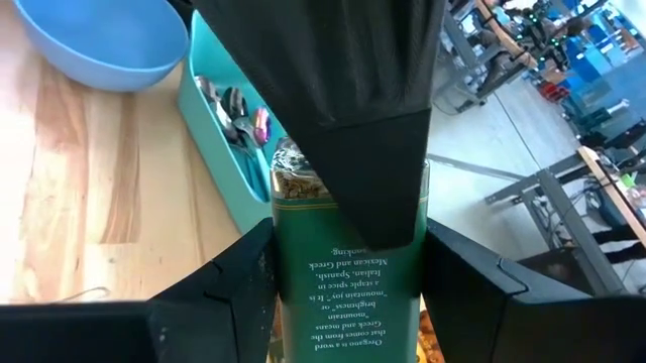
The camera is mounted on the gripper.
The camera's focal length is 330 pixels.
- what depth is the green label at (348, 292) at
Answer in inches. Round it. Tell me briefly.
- From where the picture was taken, the green label at (348, 292) is about 3 in away.
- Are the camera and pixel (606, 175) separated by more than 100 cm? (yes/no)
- yes
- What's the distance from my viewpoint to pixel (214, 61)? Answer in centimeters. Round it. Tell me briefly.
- In camera coordinates, pixel (214, 61) has a depth of 42 cm.
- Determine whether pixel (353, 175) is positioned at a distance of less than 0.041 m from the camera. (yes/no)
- no
